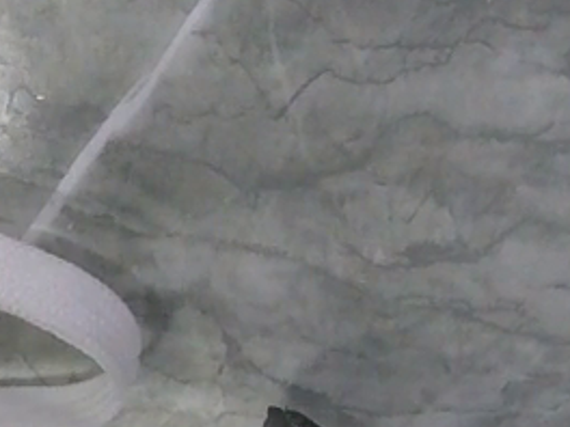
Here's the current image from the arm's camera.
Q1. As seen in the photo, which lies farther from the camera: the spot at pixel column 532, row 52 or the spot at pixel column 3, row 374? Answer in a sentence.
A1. Comparing the spot at pixel column 3, row 374 and the spot at pixel column 532, row 52, the more distant object is the spot at pixel column 3, row 374.

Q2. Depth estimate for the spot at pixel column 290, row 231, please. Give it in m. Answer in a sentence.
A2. Relative to the camera, the spot at pixel column 290, row 231 sits at a depth of 0.139 m.

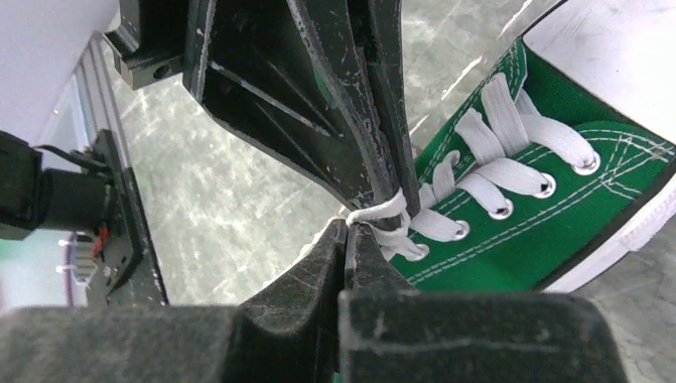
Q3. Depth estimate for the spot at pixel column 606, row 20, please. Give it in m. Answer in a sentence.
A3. Relative to the camera, the spot at pixel column 606, row 20 sits at a depth of 0.146 m.

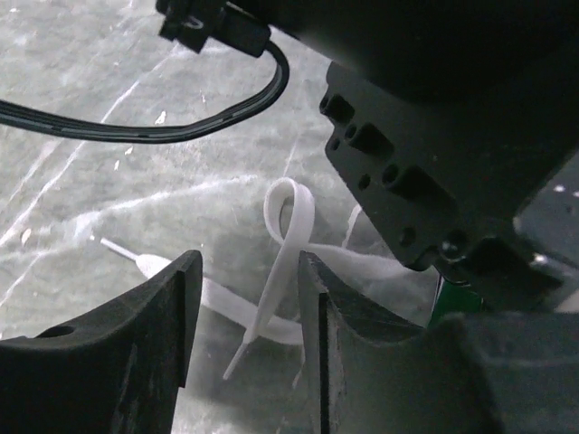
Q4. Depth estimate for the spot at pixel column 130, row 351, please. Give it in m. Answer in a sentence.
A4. Relative to the camera, the spot at pixel column 130, row 351 sits at a depth of 0.078 m.

